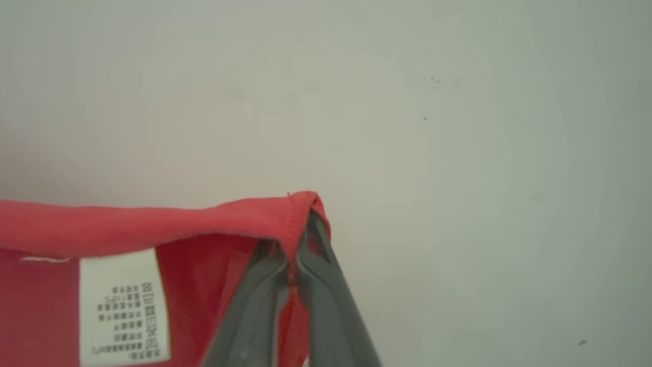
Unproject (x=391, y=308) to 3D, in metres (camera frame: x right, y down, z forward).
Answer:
(0.068, 0.130, 0.325)

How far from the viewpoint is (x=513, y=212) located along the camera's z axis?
0.943 ft

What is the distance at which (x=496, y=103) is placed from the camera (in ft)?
0.896

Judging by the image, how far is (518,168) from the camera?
0.919 feet

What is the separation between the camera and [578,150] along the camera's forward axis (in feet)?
0.887

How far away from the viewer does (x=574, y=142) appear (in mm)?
270

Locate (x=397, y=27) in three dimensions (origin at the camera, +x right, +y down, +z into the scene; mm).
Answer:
(57, -126, 269)

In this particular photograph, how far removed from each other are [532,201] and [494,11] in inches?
6.25

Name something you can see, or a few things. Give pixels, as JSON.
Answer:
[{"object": "care label", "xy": [124, 308]}]

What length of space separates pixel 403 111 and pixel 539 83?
0.351 ft

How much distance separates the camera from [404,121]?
0.284 metres

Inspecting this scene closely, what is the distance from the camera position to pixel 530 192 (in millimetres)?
282

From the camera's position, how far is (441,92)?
0.905 ft

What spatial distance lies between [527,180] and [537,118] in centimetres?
5.2

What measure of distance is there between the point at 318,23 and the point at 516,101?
175 millimetres
